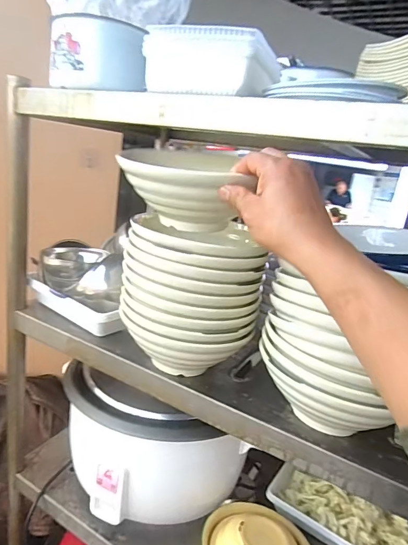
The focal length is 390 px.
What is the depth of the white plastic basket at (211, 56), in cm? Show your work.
Edges: (145, 59), (280, 64)
True size ≈ 19.1 cm
Size in the image = √((280 - 145)² + (64 - 59)²) = 135 px
Depth = focal length · true size / size in the image = 390 · 19.1 / 135 = 55.2 cm
